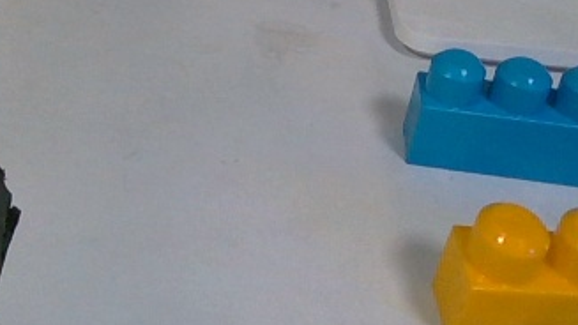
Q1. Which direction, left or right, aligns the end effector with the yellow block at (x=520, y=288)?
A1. right

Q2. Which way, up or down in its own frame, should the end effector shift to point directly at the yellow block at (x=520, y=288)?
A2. down

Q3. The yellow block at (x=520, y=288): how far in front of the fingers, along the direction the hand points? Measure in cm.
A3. 10

